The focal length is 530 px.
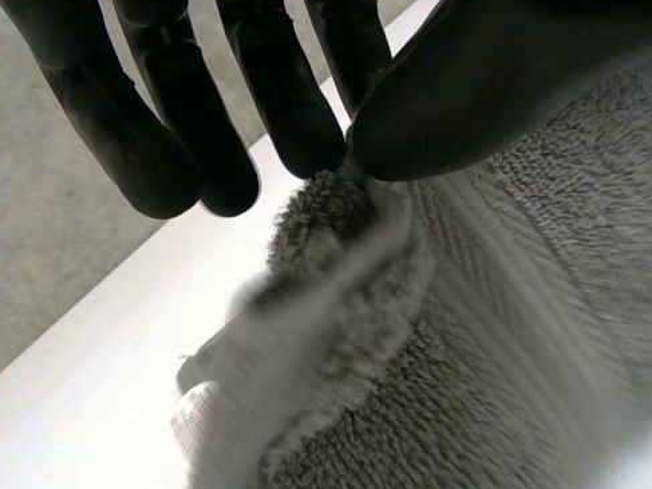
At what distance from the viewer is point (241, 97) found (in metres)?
0.681

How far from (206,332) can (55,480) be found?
16.2 centimetres

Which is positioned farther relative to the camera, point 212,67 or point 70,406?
point 212,67

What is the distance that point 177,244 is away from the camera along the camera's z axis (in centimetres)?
60.0

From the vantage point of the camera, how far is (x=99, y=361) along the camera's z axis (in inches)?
19.86

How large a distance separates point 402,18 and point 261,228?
0.440 m

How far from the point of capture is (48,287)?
586 mm

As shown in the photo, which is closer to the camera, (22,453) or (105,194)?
(22,453)

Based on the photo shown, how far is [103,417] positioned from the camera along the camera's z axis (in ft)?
1.463

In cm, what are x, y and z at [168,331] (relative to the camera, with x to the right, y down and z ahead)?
(-14.9, 8.2, 49.5)

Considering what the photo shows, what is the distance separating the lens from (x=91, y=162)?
591mm

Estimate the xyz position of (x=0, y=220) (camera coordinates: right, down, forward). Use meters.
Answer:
(-0.349, -0.026, 0.549)

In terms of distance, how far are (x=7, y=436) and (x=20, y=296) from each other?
15.8 centimetres

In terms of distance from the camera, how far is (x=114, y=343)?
1.691 feet

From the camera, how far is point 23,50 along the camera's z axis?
537mm

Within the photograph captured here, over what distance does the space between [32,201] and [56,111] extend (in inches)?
4.03
